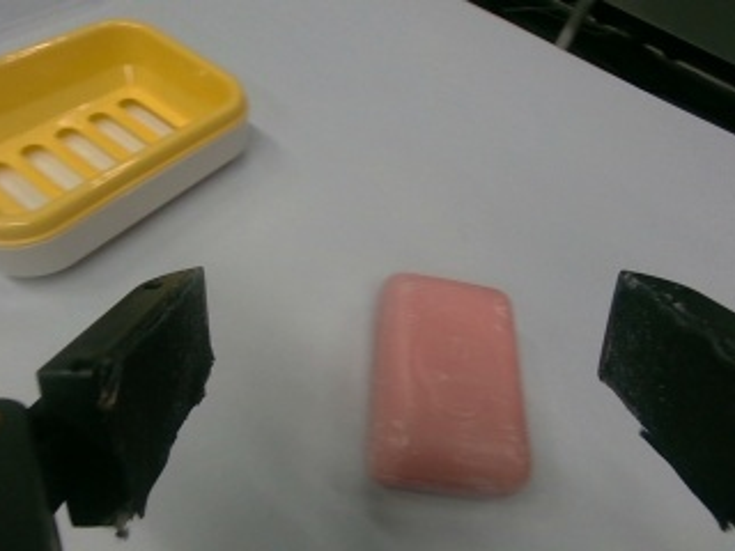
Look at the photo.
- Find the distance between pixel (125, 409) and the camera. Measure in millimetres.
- approximately 67 mm
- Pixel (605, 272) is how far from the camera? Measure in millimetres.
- approximately 263 mm
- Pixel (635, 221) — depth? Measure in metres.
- approximately 0.29 m
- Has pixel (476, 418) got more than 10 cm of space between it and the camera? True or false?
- true
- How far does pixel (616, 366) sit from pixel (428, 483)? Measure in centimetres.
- approximately 9 cm
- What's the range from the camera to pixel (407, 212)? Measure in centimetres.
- approximately 26 cm
